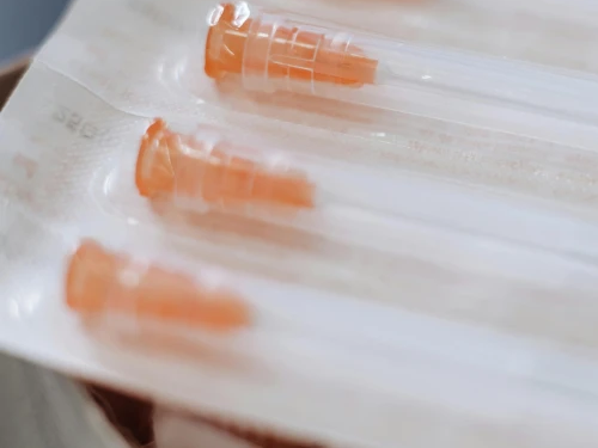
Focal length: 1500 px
| the orange plastic connector at pixel (146, 292) camera depth | 0.14 m. |
| camera proximity the spot at (79, 301) vs the spot at (182, 92) | The spot at (79, 301). |
| lens-to-spot at (123, 155) distance | 0.16 m. |
